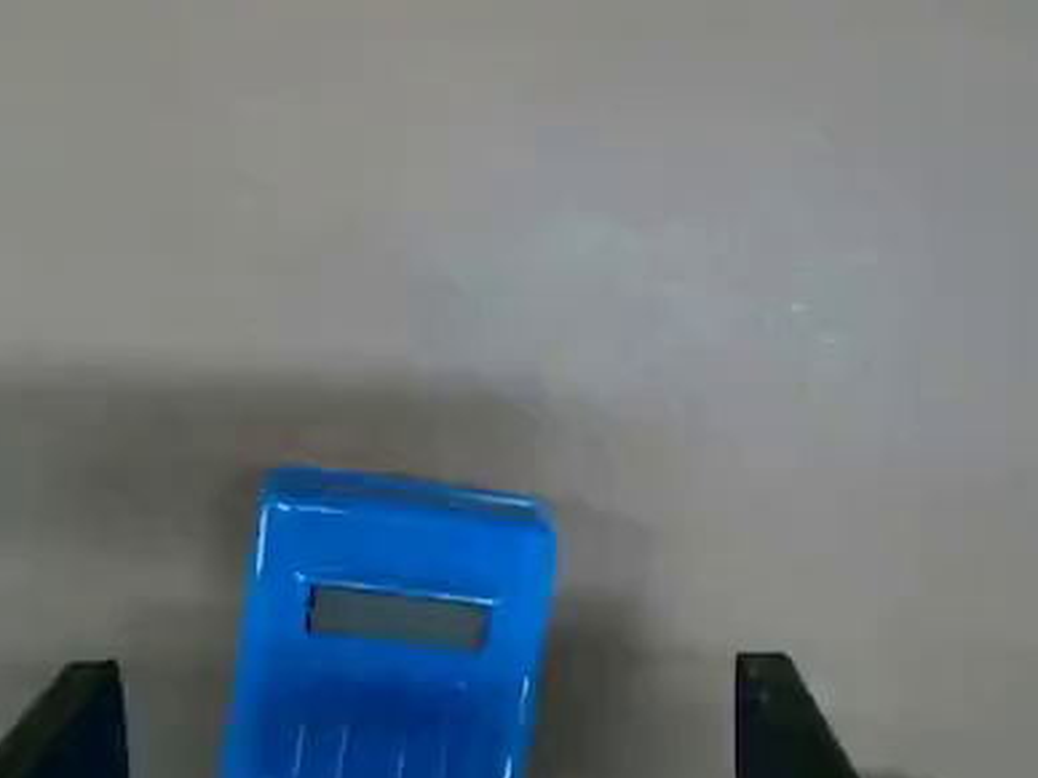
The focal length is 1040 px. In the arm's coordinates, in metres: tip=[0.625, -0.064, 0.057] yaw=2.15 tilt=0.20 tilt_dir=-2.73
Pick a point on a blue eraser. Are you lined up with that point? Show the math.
Blue eraser: at (399, 592)
Spot straight below the gripper: (441, 636)
Offset right in the picture ≈ -0.007 m
Offset up in the picture ≈ 0.007 m
Picture right, in the arm's axes = (cos(yaw), sin(yaw)) = (cos(2.15), sin(2.15)) = (-0.547, 0.837)
Picture up, in the arm's axes = (-sin(yaw), cos(yaw)) = (-0.837, -0.547)
Move = offset right · picture right + offset up · picture up = -0.007 · (-0.547, 0.837) + 0.007 · (-0.837, -0.547) = (-0.002, -0.010) m
New position = tip + move = (0.625, -0.064) + (-0.002, -0.010) = (0.623, -0.074) m
Length of the move = √((-0.002)² + (-0.010)²) = 0.010 m
Lined up (within 0.02 m)? 0.010 < 0.02, so yes
